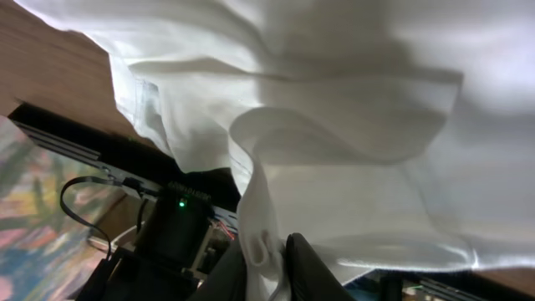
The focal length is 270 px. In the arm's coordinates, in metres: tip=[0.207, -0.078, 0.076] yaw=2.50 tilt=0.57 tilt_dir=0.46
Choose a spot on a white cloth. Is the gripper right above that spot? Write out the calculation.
White cloth: at (357, 100)
Going straight down, the gripper lands at: (316, 82)
Error right in the picture ≈ 0.023 m
Error up in the picture ≈ -0.006 m
Picture right, in the arm's axes = (cos(yaw), sin(yaw)) = (cos(2.50), sin(2.50)) = (-0.801, 0.598)
Picture up, in the arm's axes = (-sin(yaw), cos(yaw)) = (-0.598, -0.801)
Move = error right * picture right + error up * picture up = 0.023 * (-0.801, 0.598) + (-0.006) * (-0.598, -0.801) = (-0.015, 0.019) m
Goal = tip + move = (0.207, -0.078) + (-0.015, 0.019) = (0.192, -0.059) m
Length of the move = sqrt((-0.015)^2 + 0.019^2) = 0.024 m
Lined up (within 0.02 m)? 0.024 >= 0.02, so no
